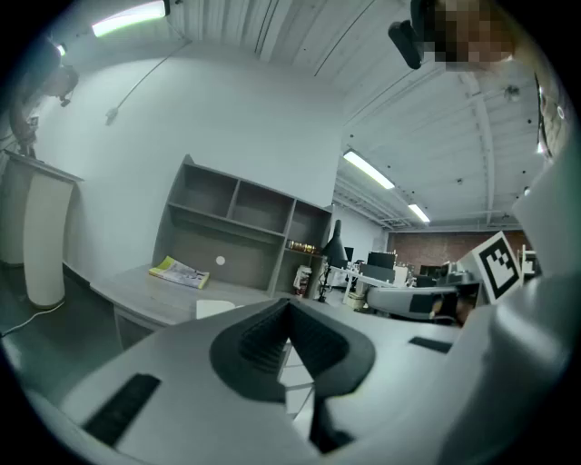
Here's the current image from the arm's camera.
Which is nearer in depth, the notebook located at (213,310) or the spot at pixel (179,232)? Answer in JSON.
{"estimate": "notebook located at (213,310)"}

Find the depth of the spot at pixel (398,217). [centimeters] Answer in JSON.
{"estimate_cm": 389.3}

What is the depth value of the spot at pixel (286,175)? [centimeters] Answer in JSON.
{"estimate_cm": 87.1}

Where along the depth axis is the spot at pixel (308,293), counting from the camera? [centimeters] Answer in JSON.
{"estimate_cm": 79.5}

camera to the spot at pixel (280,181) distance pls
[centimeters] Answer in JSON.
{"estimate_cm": 85.5}

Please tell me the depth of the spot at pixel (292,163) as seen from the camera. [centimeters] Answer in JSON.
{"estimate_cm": 89.0}

